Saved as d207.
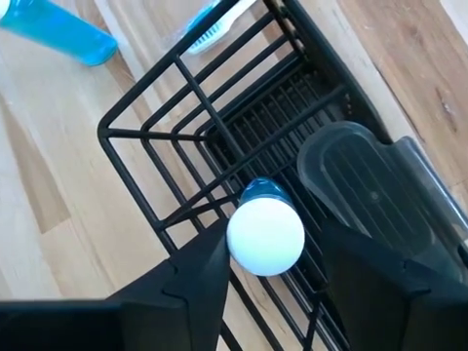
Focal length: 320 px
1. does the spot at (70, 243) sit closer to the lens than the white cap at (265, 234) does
no
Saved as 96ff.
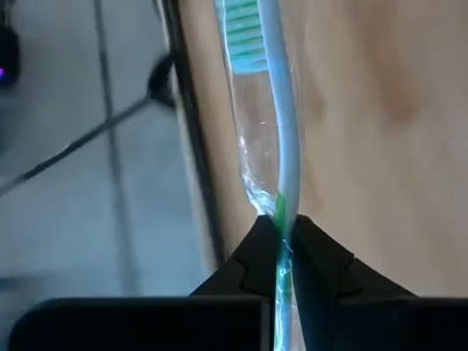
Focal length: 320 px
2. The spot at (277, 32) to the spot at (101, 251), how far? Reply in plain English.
About 90.5 inches.
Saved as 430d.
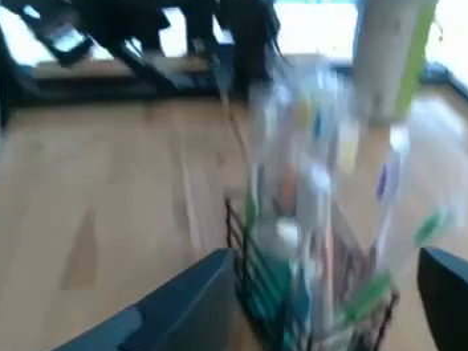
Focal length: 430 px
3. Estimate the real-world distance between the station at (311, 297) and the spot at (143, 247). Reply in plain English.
It comes to 9.3 inches.
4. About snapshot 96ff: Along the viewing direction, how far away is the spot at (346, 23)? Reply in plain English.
About 13.8 inches from the camera.
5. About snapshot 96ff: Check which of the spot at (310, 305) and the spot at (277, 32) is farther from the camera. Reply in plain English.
That's the spot at (277, 32).
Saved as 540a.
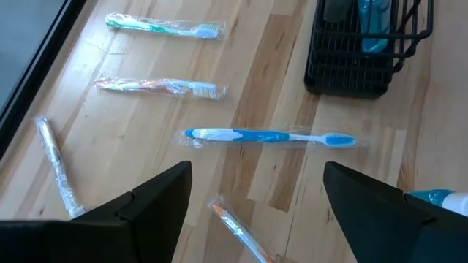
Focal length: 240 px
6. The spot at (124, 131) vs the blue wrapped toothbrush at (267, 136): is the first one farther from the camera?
yes
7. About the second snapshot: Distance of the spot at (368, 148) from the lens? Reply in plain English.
I'd say 12.9 inches.
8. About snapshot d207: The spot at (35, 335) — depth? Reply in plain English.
Around 1.4 inches.
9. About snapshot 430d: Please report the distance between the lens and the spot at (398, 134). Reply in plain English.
24.6 inches.
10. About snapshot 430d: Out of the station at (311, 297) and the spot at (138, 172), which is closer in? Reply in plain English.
Should be the station at (311, 297).
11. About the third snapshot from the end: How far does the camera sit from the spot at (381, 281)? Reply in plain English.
2.4 inches.
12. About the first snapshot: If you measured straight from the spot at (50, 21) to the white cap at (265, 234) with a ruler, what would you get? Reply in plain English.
Roughly 6.7 inches.
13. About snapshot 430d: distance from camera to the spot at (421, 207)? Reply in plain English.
19.5 inches or so.
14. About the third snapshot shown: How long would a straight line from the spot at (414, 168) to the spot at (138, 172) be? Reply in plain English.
Best guess: 14.2 inches.
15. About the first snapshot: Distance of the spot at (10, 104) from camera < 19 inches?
yes
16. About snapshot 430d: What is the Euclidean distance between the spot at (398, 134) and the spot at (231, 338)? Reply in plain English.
About 16.3 inches apart.
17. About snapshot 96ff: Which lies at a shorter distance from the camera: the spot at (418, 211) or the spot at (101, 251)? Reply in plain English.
The spot at (418, 211) is the nearer one.
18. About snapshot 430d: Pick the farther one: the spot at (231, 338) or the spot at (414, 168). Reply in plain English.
the spot at (414, 168)
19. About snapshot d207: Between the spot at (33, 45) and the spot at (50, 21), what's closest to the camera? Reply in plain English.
It's the spot at (50, 21).
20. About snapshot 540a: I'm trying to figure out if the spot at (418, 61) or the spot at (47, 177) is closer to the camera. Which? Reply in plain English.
The spot at (418, 61), I think.
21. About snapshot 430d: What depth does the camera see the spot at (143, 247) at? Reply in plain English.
Estimated at 17.9 inches.
